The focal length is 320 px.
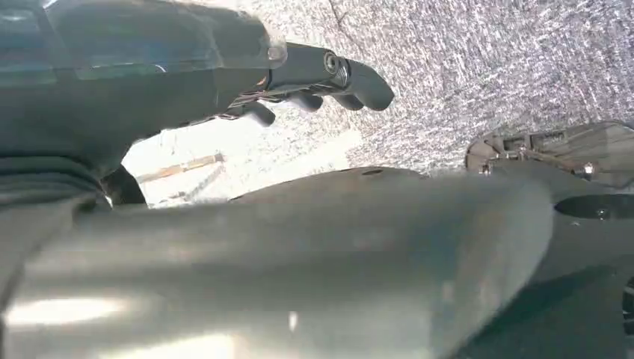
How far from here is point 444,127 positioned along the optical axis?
1.281 feet

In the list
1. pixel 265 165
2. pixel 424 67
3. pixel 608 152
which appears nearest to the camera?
pixel 608 152

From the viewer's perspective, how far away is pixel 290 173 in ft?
2.027

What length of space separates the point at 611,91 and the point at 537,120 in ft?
0.195

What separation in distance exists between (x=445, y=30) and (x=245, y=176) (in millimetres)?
517

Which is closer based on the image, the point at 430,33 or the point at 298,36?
the point at 430,33

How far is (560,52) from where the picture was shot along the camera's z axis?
299 millimetres

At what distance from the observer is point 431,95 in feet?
1.297

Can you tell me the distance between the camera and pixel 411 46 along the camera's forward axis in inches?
15.88

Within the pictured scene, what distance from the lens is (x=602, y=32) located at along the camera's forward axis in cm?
27.7

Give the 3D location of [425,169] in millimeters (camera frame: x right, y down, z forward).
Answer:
(135, -16, 418)

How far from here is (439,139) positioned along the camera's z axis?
39.8cm

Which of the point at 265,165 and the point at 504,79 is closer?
the point at 504,79

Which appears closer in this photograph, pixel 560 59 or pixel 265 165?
pixel 560 59

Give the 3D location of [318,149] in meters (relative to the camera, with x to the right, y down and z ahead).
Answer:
(-0.008, -0.054, 0.554)

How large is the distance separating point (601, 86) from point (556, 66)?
4.1 centimetres

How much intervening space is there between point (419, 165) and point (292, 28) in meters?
0.327

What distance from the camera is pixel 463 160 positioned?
38.1 cm

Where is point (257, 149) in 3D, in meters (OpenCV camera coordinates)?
(-0.139, -0.069, 0.685)

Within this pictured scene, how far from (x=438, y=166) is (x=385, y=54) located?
166 millimetres

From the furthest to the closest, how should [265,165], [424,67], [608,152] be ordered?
[265,165]
[424,67]
[608,152]

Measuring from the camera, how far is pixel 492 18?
1.097 ft

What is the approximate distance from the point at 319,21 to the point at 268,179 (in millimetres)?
320
